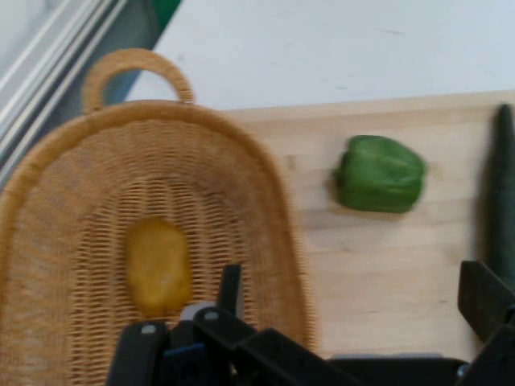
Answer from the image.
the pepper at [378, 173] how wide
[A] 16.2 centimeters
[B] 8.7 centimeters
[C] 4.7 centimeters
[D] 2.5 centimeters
[B] 8.7 centimeters

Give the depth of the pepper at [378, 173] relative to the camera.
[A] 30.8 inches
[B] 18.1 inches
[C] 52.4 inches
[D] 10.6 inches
[B] 18.1 inches

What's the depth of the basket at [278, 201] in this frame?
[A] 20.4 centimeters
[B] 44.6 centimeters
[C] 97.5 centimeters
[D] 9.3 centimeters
[B] 44.6 centimeters

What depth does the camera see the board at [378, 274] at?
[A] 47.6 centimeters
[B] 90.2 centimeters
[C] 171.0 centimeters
[A] 47.6 centimeters

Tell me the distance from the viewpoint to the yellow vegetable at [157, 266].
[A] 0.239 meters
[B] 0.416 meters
[B] 0.416 meters

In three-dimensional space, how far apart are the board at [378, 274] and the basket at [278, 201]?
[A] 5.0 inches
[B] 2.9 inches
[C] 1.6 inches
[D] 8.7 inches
[A] 5.0 inches

